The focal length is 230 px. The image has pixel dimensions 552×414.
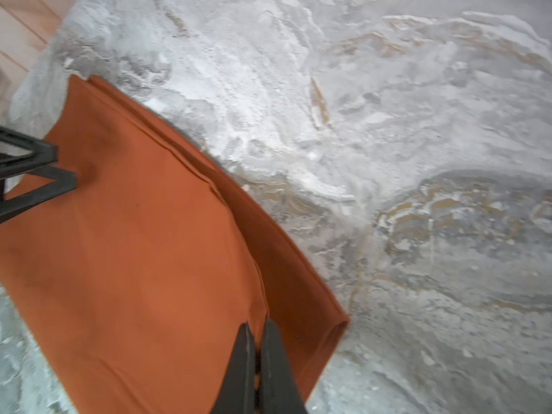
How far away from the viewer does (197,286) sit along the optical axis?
18.5 cm

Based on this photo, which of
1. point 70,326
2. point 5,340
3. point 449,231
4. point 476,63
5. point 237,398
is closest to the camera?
point 237,398

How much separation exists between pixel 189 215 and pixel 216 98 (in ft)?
0.386

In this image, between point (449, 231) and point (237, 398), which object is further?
point (449, 231)

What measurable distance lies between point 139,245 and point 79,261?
78mm

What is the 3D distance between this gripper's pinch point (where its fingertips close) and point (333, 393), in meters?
0.084

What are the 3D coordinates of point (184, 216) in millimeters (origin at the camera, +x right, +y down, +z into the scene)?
(-83, 8, 205)

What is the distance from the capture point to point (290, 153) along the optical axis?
196 mm

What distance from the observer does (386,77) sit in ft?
0.623

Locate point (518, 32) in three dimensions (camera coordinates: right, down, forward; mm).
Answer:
(169, -113, 172)

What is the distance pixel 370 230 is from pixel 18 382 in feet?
1.140

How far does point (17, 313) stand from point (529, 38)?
1.659ft

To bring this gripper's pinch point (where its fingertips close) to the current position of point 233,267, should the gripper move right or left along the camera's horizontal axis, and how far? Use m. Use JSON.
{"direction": "left", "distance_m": 0.028}

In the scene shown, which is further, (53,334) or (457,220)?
(53,334)

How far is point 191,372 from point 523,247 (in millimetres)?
223

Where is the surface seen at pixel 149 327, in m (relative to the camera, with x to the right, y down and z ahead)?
(-0.106, 0.093, 0.187)

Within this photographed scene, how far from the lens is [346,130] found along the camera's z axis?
0.615 ft

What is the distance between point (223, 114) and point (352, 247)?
6.55 inches

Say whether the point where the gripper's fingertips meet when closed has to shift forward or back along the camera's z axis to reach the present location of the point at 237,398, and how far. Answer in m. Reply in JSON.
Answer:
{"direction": "back", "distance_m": 0.039}

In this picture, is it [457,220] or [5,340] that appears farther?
[5,340]

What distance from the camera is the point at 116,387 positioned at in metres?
0.179

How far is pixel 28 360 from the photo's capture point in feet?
0.696

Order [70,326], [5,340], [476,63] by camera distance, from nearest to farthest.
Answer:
[476,63]
[70,326]
[5,340]

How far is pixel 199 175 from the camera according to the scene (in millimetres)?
209

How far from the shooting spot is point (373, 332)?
14.8 centimetres

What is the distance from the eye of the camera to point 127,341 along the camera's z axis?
0.619 feet

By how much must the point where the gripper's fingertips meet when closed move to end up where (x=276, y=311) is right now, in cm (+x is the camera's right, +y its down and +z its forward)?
(0.5, 1.8, 6.7)
